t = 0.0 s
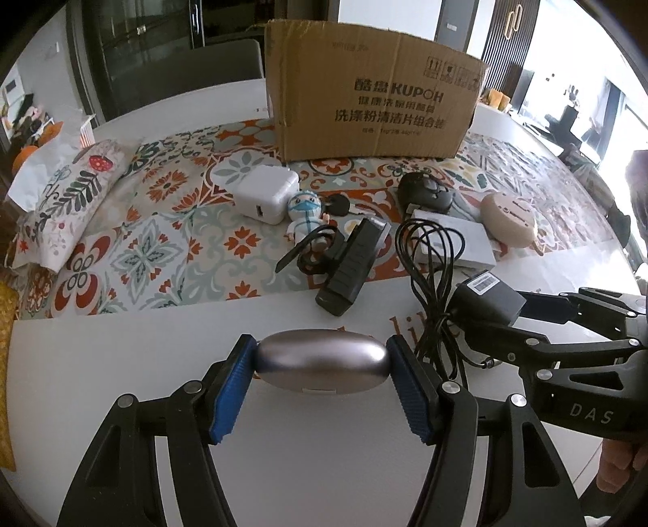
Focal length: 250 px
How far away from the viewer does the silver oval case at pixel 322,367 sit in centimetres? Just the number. 9.6
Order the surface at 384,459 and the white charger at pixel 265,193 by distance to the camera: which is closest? surface at 384,459
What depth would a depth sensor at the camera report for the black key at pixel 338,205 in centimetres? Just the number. 21.1
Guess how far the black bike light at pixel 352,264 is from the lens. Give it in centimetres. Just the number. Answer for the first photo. 15.0
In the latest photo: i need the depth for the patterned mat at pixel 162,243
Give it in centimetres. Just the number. 18.6
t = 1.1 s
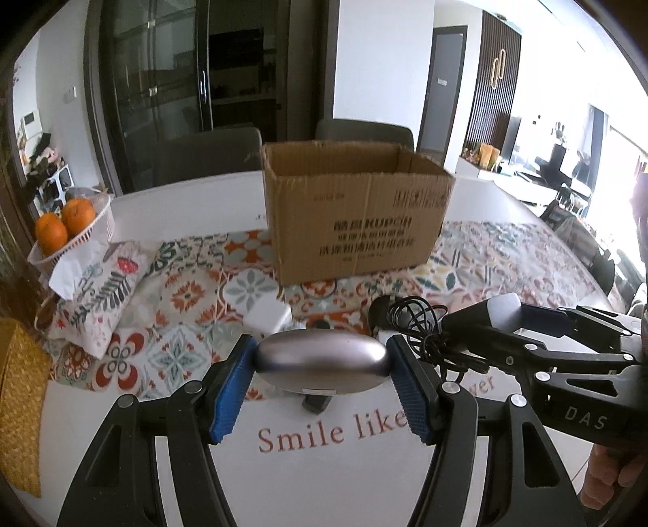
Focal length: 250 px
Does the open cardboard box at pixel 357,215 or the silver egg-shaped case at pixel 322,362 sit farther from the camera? open cardboard box
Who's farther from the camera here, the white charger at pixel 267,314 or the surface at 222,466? white charger at pixel 267,314
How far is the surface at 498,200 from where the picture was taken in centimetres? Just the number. 62.7
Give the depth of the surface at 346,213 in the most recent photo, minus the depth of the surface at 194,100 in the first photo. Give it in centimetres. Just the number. -12.7
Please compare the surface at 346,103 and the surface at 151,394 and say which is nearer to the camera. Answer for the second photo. surface at 151,394
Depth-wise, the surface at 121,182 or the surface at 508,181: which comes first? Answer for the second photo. surface at 121,182
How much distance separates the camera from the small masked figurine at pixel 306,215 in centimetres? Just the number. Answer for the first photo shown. 18.1
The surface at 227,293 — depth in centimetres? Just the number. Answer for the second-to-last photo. 16.7
